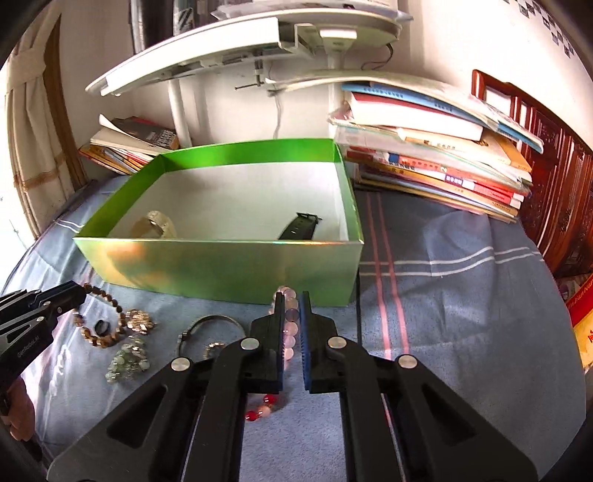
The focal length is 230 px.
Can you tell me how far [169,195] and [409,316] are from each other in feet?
1.227

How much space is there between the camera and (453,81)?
0.319 m

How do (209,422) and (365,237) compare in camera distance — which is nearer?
(209,422)

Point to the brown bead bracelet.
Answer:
[108, 339]

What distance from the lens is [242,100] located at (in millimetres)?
445

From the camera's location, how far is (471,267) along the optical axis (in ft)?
0.612

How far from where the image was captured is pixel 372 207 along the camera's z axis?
0.890ft

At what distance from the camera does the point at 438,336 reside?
0.476 feet

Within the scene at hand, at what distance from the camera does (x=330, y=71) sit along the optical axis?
246 mm

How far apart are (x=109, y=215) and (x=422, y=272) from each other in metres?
0.356

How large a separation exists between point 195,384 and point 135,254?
0.466 feet

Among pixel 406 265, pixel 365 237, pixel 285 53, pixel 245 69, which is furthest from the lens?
pixel 245 69

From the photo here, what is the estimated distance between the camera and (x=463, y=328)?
14.5 cm

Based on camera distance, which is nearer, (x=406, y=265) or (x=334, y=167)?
(x=406, y=265)

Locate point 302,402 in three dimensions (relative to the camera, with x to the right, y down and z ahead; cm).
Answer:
(0.6, 10.8, 12.5)

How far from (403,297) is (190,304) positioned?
0.190 m

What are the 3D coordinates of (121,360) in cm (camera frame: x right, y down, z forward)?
(-14.6, 10.2, 13.3)

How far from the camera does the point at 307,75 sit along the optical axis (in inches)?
8.89

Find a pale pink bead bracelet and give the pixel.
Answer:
(290, 326)
